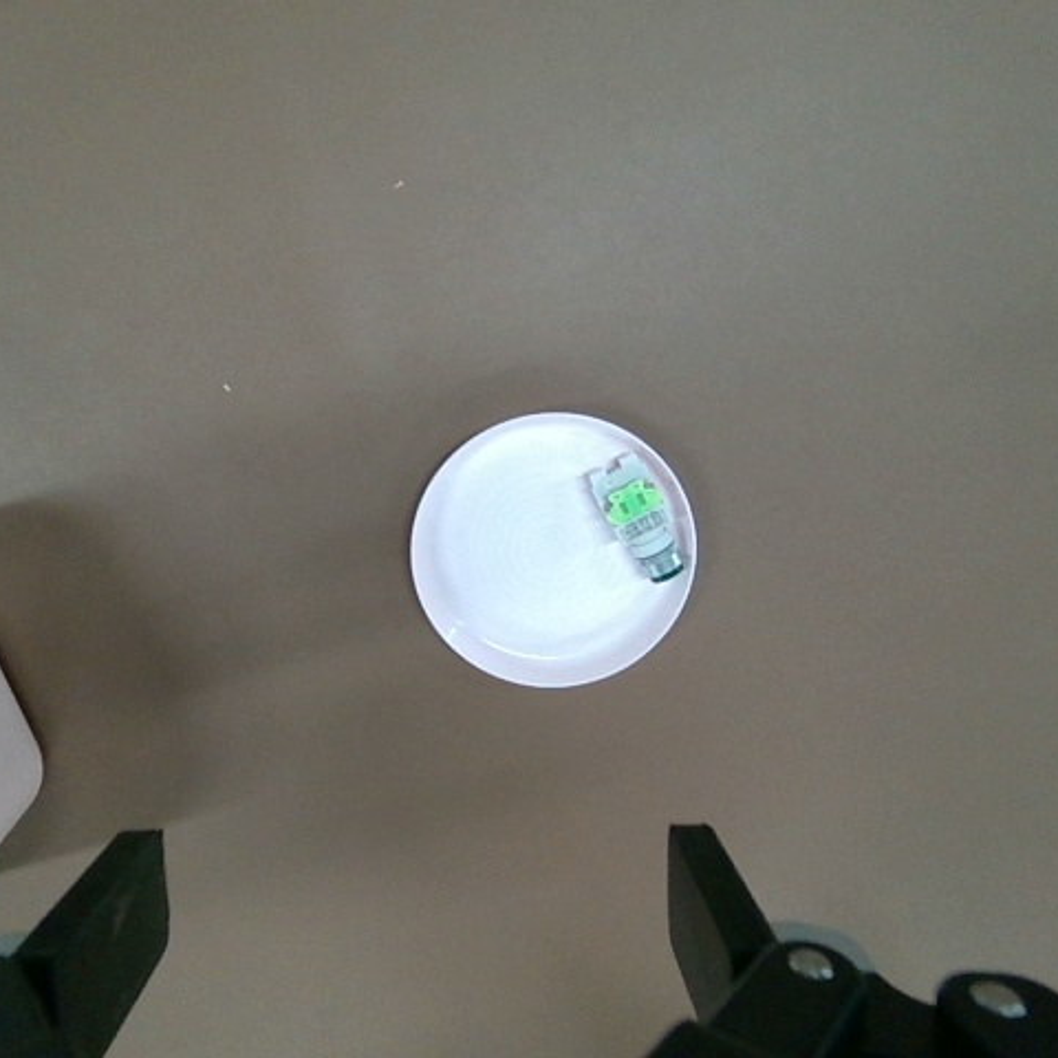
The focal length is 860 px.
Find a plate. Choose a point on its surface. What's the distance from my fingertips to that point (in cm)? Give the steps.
Where the fingertips would meet: at (417, 843), depth ≈ 16.4 cm
Plate: at (530, 585), depth ≈ 57.3 cm
Forward = object depth − fingertip depth = 57.3 − 16.4 = 40.9 cm
Right of the fingertips ≈ 4.8 cm
Down from the fingertips ≈ -2.4 cm
Total distance = √(forward² + right² + down²) = √(40.9² + 4.8² + (-2.4)²) = 41.3 cm
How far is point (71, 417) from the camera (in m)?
0.56
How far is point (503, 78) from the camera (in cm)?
50.3
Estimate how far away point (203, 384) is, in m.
0.55
